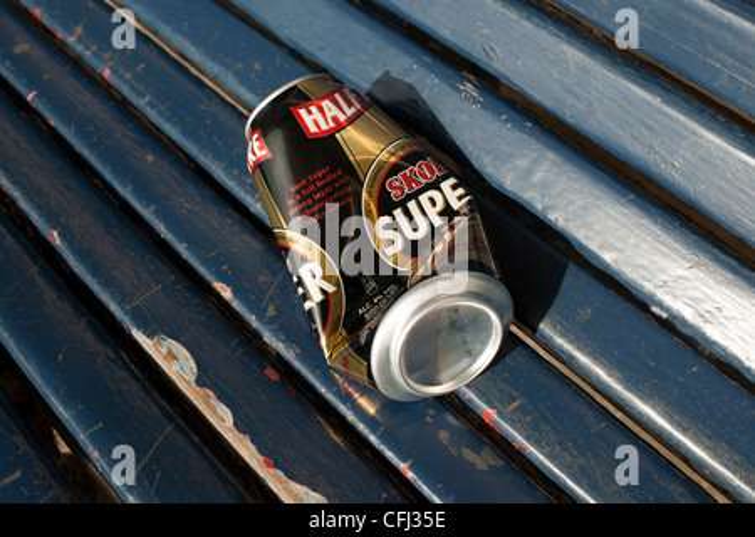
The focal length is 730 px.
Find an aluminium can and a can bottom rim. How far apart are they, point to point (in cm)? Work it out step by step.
Aluminium can: pixel (376, 242), depth ~ 29.1 cm
Can bottom rim: pixel (440, 336), depth ~ 29.4 cm
Difference across the image ~ 4.5 cm
Depth difference = 29.4 - 29.1 = 0.3 cm
Total distance = sqrt(difference across the image**2 + depth difference**2) = sqrt(4.5**2 + 0.3**2) = 4.5 cm
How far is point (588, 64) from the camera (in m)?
0.330
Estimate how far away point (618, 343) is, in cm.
31.6
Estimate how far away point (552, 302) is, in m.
0.326
